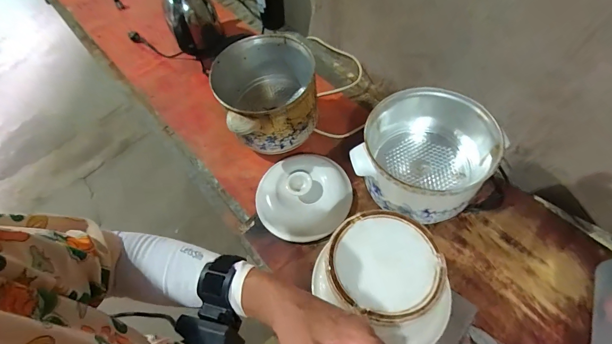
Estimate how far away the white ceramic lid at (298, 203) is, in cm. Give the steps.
Opposite edges: (255, 197), (353, 197)
Physical span ≈ 21.7 cm
Span in pixels = 353 - 255 = 98 px
Focal length ≈ 310 px
Depth = focal length * physical span / span in pixels = 310 * 21.7 / 98 = 68.6 cm
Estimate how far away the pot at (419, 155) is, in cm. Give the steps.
Opposite edges: (368, 115), (489, 179)
Physical span ≈ 26.8 cm
Span in pixels = sqrt((489 - 368)^2 + (179 - 115)^2) = 137 px
Depth = focal length * physical span / span in pixels = 310 * 26.8 / 137 = 60.6 cm
